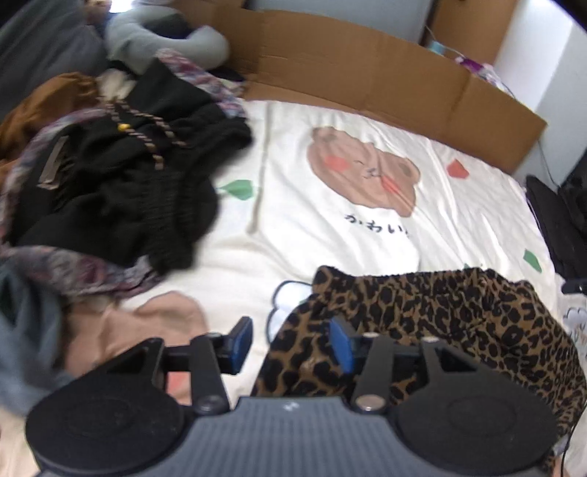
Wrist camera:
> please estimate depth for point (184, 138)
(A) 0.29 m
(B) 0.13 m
(A) 0.29 m
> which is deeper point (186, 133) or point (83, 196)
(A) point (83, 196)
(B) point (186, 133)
(B) point (186, 133)
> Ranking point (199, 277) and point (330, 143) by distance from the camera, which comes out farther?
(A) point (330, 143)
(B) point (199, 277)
(A) point (330, 143)
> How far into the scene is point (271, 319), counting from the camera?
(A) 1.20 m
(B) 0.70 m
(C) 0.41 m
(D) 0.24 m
(D) 0.24 m
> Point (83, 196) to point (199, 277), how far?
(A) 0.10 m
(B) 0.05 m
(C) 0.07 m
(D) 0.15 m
(D) 0.15 m
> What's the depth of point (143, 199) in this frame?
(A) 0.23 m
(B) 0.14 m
(A) 0.23 m
